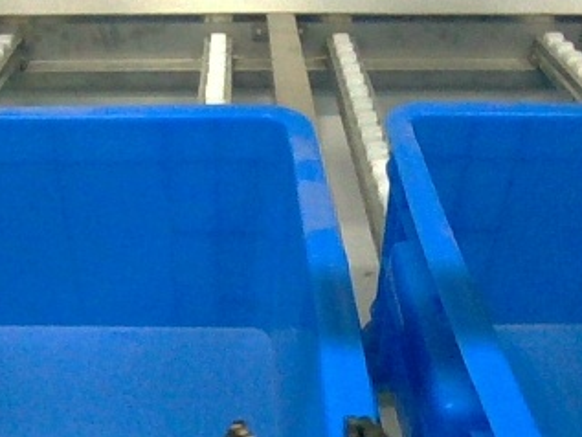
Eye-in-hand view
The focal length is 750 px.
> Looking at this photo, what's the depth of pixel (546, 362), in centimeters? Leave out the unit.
47.8
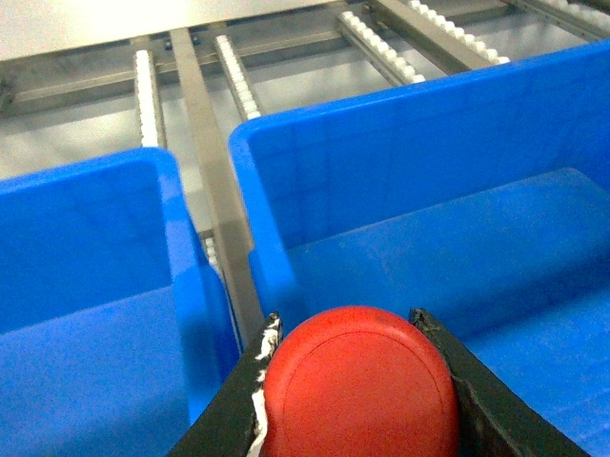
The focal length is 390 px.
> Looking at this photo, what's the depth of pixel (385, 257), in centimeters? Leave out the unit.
40.7
